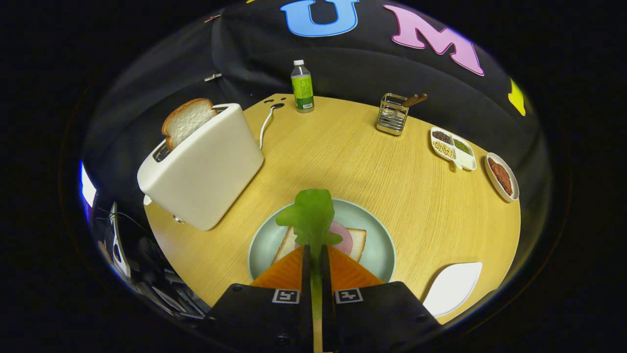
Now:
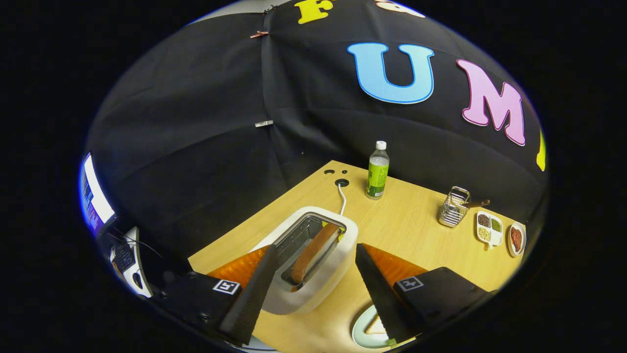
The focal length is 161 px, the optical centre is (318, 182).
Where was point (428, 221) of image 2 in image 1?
[363, 128]
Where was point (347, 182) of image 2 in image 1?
[282, 105]
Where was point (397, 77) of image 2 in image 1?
[322, 18]
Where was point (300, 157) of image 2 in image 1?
[248, 98]
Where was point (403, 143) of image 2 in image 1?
[335, 67]
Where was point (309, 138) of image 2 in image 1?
[254, 81]
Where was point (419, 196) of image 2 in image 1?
[355, 109]
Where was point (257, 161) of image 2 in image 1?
hidden
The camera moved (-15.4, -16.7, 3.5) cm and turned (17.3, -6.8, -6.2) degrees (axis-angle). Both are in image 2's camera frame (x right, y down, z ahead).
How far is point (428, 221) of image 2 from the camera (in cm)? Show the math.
In image 1: (363, 128)
Lens distortion: too large to triangulate
Depth by eye ≈ 39.8 cm
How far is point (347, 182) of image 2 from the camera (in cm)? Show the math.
In image 1: (282, 105)
Lens distortion: too large to triangulate
Depth by eye ≈ 63.4 cm
